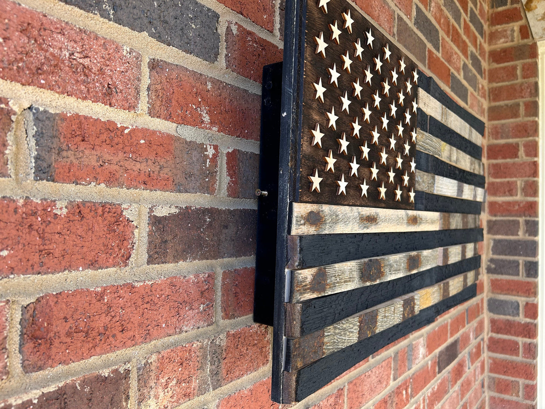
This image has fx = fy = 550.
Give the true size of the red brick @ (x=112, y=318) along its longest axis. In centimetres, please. 18.2
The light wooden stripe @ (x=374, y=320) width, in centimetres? 3.1
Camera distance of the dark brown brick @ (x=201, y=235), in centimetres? 59.8
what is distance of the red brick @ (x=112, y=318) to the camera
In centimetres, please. 51.8
